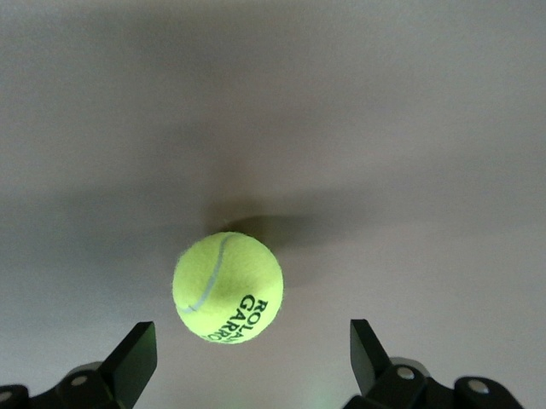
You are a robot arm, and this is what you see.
Operator: In the wrist view, how should the gripper be shifted to sit in line with the tennis ball in mm?
Robot: 14 mm left and 21 mm up
Operator: depth of the tennis ball
Measure in mm.
Robot: 174 mm
